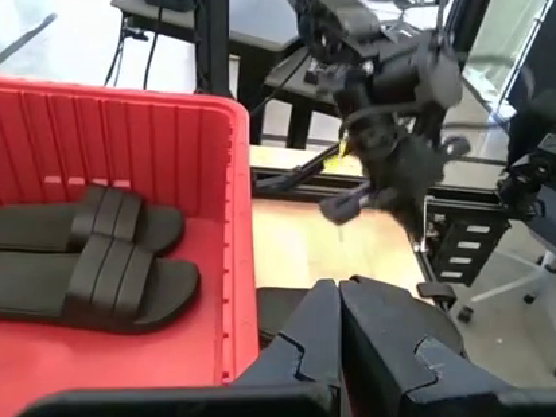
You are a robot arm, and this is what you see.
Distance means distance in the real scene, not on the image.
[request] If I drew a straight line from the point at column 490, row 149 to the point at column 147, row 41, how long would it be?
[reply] 246.1 cm
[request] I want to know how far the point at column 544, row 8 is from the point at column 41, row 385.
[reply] 392.2 cm or so.
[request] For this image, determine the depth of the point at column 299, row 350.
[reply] That's 6.7 cm.
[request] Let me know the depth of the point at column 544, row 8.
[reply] That's 318.8 cm.
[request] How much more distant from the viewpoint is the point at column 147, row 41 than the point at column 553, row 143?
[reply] Approximately 37.9 cm.
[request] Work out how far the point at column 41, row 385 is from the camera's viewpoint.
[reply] I'd say 45.2 cm.
